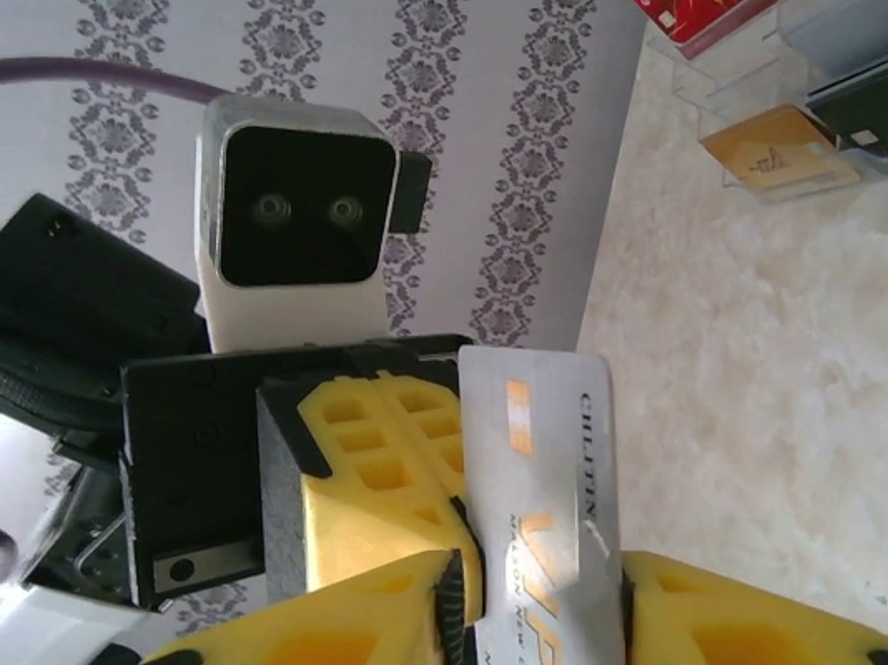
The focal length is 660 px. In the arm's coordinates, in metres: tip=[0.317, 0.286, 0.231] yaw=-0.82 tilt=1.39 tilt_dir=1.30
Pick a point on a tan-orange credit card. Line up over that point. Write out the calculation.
Tan-orange credit card: pixel (777, 148)
Spot straight below the gripper: (539, 581)
Offset right in the picture ≈ -0.102 m (measured parallel to the ground, though from here the point appears right of the landing spot)
Offset up in the picture ≈ 0.254 m
Picture right, in the arm's axes = (cos(yaw), sin(yaw)) = (cos(-0.82), sin(-0.82)) = (0.682, -0.731)
Picture up, in the arm's axes = (-sin(yaw), cos(yaw)) = (0.731, 0.682)
Move = offset right × picture right + offset up × picture up = -0.102 × (0.682, -0.731) + 0.254 × (0.731, 0.682) = (0.116, 0.248) m
New position = tip + move = (0.317, 0.286) + (0.116, 0.248) = (0.433, 0.534) m
Distance to move = √(0.116² + 0.248²) = 0.274 m
Lined up to begin with (within 0.02 m)? 0.274 ≥ 0.02, so no
